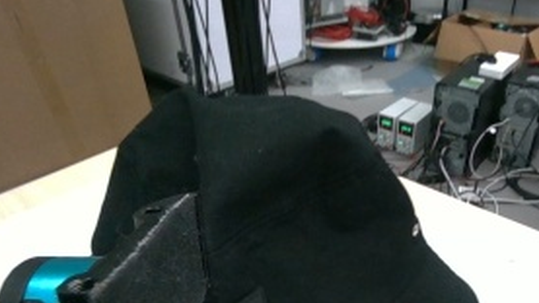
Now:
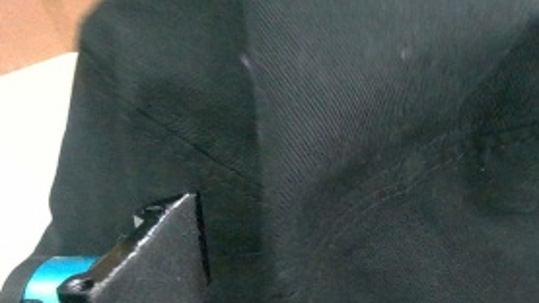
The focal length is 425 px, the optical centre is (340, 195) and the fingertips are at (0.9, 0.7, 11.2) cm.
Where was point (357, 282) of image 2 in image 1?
[258, 264]
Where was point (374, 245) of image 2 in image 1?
[269, 245]
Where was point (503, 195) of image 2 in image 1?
[341, 217]
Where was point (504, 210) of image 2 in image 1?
[346, 227]
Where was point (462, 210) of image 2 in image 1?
[322, 228]
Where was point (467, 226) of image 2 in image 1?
[326, 236]
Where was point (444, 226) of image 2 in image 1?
[312, 236]
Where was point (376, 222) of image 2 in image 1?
[269, 233]
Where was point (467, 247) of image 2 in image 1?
[327, 248]
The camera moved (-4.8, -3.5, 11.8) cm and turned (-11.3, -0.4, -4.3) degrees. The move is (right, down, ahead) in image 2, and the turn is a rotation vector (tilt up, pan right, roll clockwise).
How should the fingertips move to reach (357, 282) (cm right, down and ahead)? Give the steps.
Match in image 1: (258, 264)
Lens distortion: small
With the camera's turn undone = (258, 264) rotated by (11.3, 0.4, 4.3) degrees = (260, 173)
Disparity in y = 173 − 282 = -109 px
Pixels from centre = 173 − 195 = -22 px
Depth = (focal length × move down − pixels from centre × move ahead) / disparity = (425 × (-3.5) − (-22) × 11.8) / (-109) = (-1487.5 − (-259.6)) / (-109) = -1227.9 / (-109) = 11.3 cm
Right of the camera = (x − centre x) × depth / focal length = (357 − 340) × 11.3 / 425 = 0.5 cm
Down from the camera = (y − centre y) × depth / focal length = (282 − 195) × 11.3 / 425 = 2.3 cm
Offset = (right, down, depth) − fingertips = (0.5, 2.3, 11.3) − (0.9, 0.7, 11.2) = (-0.4, 1.6, 0.1) cm
Is that point where the fingertips would close? maybe
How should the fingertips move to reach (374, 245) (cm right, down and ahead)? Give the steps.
Match in image 1: (269, 245)
Lens distortion: small
With the camera's turn undone = (269, 245) rotated by (11.3, 0.4, 4.3) degrees = (272, 156)
Disparity in x = 272 − 374 = -102 px
Pixels from centre = 272 − 340 = -68 px
Depth = (focal length × move right − pixels from centre × move ahead) / disparity = (425 × (-4.8) − (-68) × 11.8) / (-102) = (-2040 − (-802.4)) / (-102) = -1237.6 / (-102) = 12.1 cm
Right of the camera = (x − centre x) × depth / focal length = (374 − 340) × 12.1 / 425 = 1.0 cm
Down from the camera = (y − centre y) × depth / focal length = (245 − 195) × 12.1 / 425 = 1.4 cm
Offset = (right, down, depth) − fingertips = (1.0, 1.4, 12.1) − (0.9, 0.7, 11.2) = (0.1, 0.7, 0.9) cm
Is that point where the fingertips would close? maybe
